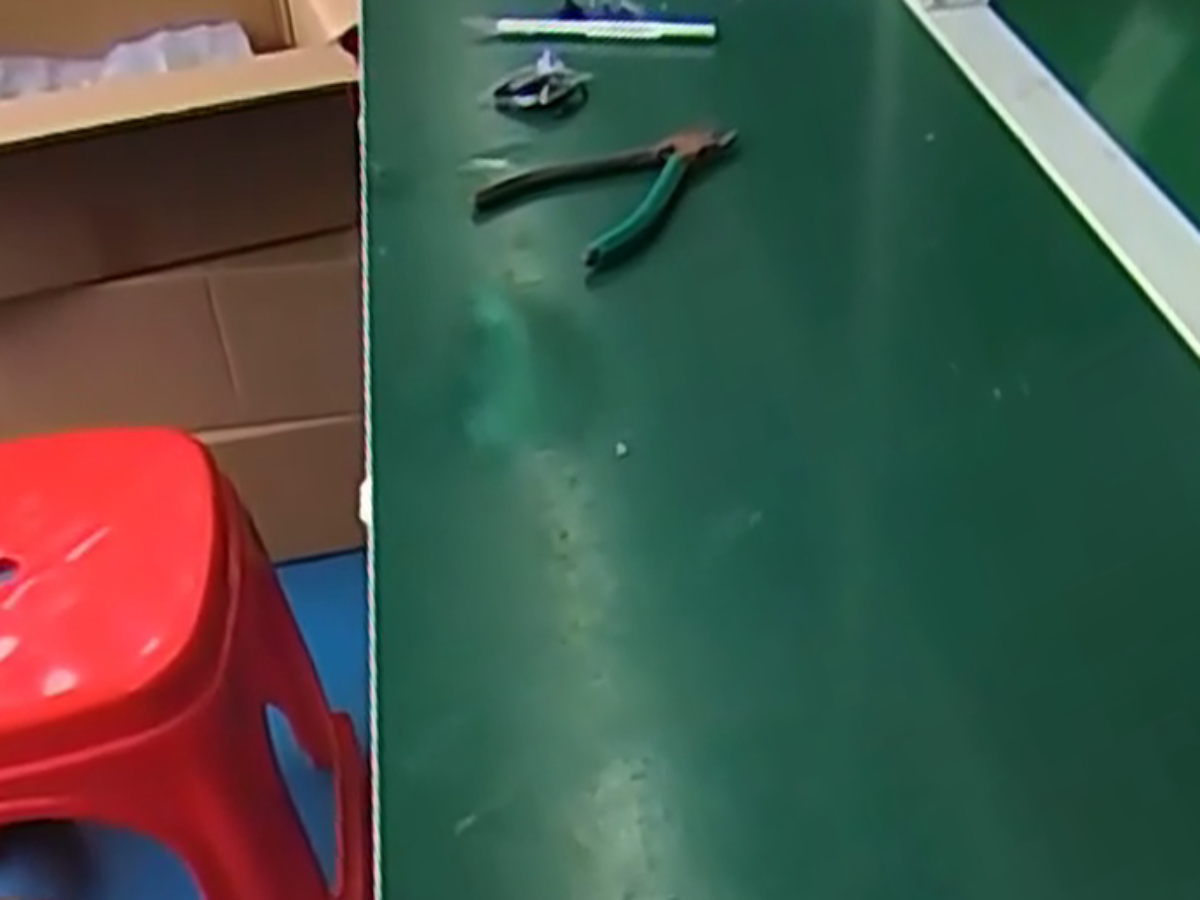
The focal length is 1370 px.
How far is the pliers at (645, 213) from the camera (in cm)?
61.0
